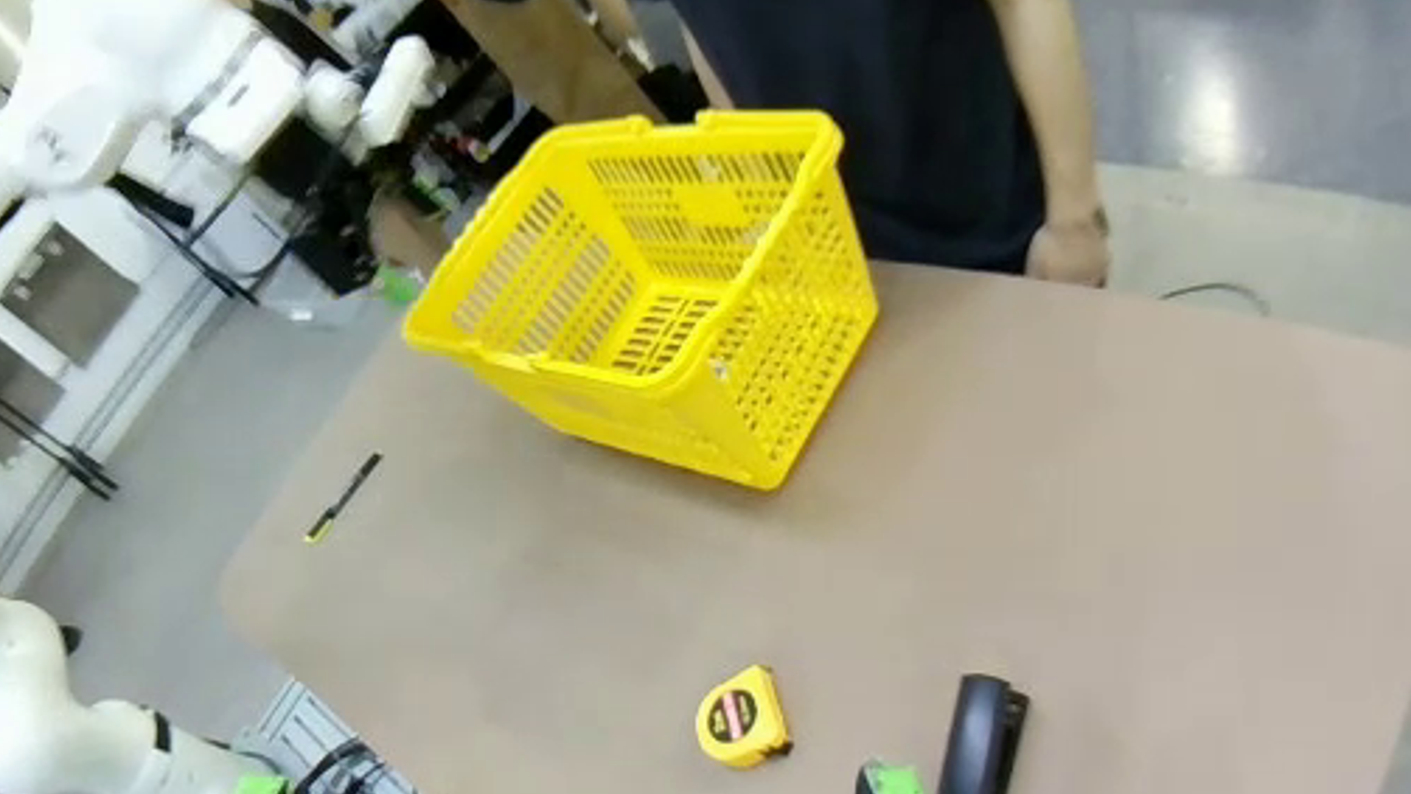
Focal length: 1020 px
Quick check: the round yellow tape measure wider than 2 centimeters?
yes
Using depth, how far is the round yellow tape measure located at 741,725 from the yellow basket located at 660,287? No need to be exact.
49 centimeters
